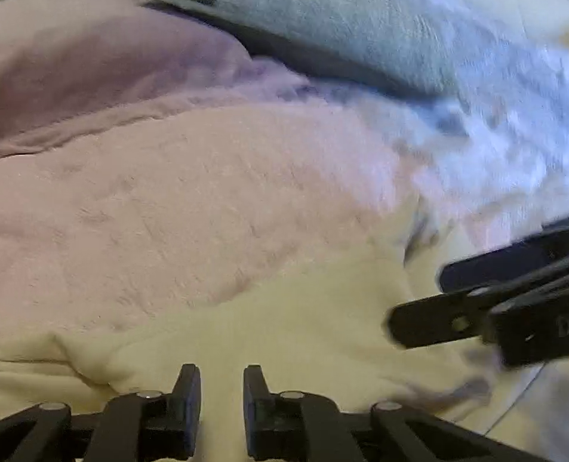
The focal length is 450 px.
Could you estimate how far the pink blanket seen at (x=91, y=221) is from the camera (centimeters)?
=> 30.2 centimeters
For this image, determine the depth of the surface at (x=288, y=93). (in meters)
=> 0.529 meters
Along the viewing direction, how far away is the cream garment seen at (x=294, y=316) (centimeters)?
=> 24.4 centimeters
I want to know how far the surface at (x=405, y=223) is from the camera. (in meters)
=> 0.300 meters
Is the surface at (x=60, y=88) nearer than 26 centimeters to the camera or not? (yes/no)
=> No
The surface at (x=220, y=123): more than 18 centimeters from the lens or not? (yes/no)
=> Yes
